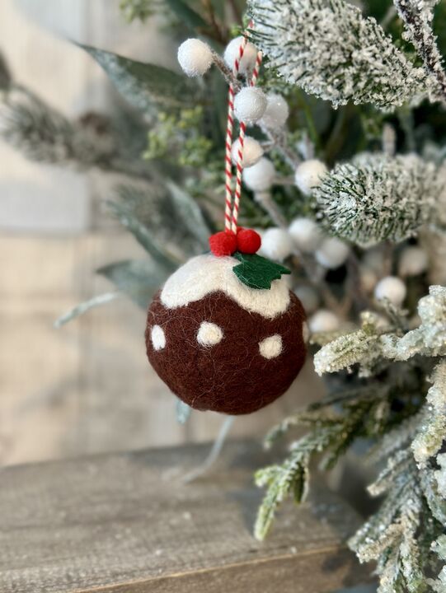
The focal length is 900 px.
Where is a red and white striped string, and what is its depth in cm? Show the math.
Position in the image: (237, 193)
Opposite edges: (227, 231), (251, 22)
Span in the image = √((251 − 227)² + (231 − 22)²) = 210 px
True span ≈ 9.6 cm
Depth = focal length × true span ÷ span in the image = 900 × 9.6 ÷ 210 = 41.1 cm
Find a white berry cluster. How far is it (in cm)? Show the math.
Position in the image: (252, 115)
Opposite edges: (199, 39), (305, 194)
Span in the image = √((305 − 199)² + (194 − 39)²) = 188 px
True span ≈ 8.3 cm
Depth = focal length × true span ÷ span in the image = 900 × 8.3 ÷ 188 = 39.7 cm
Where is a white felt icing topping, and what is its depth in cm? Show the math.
Position in the image: (223, 281)
Opposite edges: (169, 277), (288, 297)
Span in the image = √((288 − 169)² + (297 − 277)²) = 121 px
True span ≈ 5.2 cm
Depth = focal length × true span ÷ span in the image = 900 × 5.2 ÷ 121 = 38.7 cm
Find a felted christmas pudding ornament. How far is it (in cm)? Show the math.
Position in the image: (227, 333)
Opposite edges: (210, 254), (241, 413)
Span in the image = √((241 − 210)² + (413 − 254)²) = 162 px
True span ≈ 7.0 cm
Depth = focal length × true span ÷ span in the image = 900 × 7.0 ÷ 162 = 38.9 cm
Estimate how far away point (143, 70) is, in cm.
47.4
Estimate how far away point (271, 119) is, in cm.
40.6
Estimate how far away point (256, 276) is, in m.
0.382
